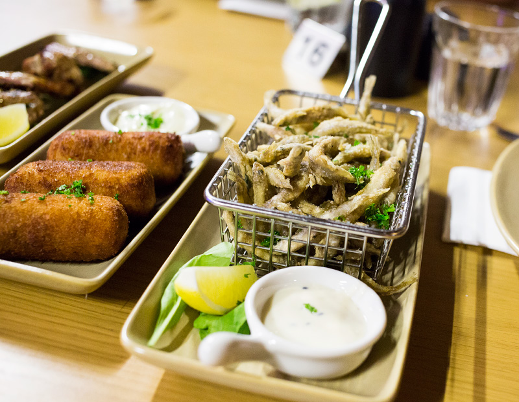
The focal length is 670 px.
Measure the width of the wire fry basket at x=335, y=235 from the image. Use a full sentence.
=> The wire fry basket at x=335, y=235 is approximately 10.7 centimetres in width.
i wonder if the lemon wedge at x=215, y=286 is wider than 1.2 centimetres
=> Yes.
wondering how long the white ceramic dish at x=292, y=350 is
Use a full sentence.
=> The physical length of the white ceramic dish at x=292, y=350 comes to roughly 9.2 centimetres.
